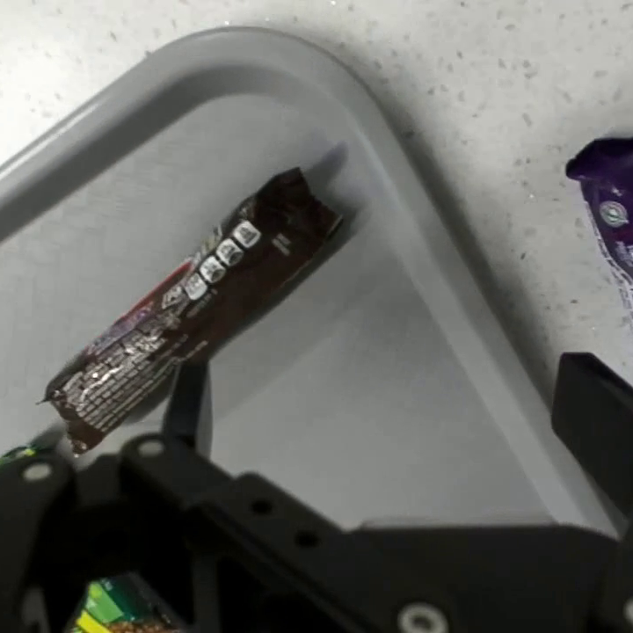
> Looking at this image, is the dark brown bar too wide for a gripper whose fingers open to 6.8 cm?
No.
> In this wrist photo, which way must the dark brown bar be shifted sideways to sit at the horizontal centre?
Right.
